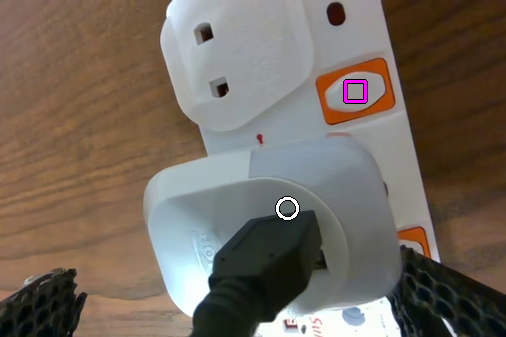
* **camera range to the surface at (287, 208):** 7.1cm.
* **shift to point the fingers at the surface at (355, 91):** 4.1cm right, 5.4cm up.
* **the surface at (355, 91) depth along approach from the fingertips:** 2.3cm.
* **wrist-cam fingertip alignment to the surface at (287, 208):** 1.6cm right, 3.4cm up.
